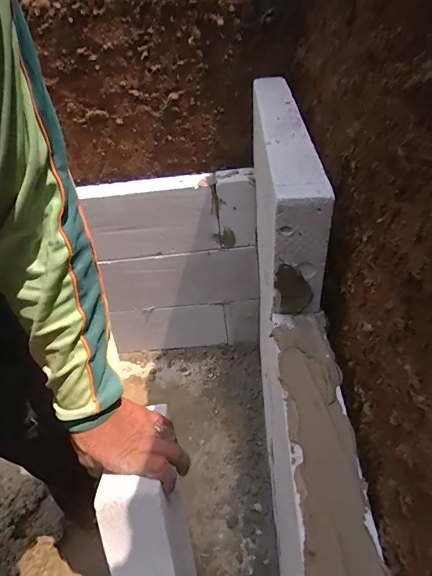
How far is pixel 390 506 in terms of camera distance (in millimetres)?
384

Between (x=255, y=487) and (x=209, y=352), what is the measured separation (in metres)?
0.461

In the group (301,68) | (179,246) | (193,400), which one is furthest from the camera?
(193,400)

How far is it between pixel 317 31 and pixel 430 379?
0.727 m

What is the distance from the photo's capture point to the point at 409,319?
352mm

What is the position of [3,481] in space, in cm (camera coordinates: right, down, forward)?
(-58.9, 53.8, 108.4)

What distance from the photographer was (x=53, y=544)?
3.040 feet

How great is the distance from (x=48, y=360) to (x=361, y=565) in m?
0.372

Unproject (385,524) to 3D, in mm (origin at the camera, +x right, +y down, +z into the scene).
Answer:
(169, 236, 390)

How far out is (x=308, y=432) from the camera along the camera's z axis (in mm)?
461

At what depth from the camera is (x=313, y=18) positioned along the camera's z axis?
2.534 feet

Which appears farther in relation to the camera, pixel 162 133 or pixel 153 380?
pixel 153 380

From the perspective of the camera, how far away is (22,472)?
3.609 ft

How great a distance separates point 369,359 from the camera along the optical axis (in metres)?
0.452

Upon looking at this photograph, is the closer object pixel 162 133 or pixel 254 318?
pixel 162 133

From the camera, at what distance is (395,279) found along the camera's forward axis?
1.280ft

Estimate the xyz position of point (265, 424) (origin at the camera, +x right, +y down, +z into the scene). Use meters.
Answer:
(0.142, 0.389, 1.112)

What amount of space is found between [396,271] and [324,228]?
14.3cm

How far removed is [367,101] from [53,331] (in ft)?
1.480

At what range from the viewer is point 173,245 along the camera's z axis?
1.103 meters

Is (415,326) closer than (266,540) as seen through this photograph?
Yes

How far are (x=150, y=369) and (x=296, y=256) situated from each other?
35.57 inches

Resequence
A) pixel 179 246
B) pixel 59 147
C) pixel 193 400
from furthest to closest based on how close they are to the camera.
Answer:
1. pixel 193 400
2. pixel 179 246
3. pixel 59 147
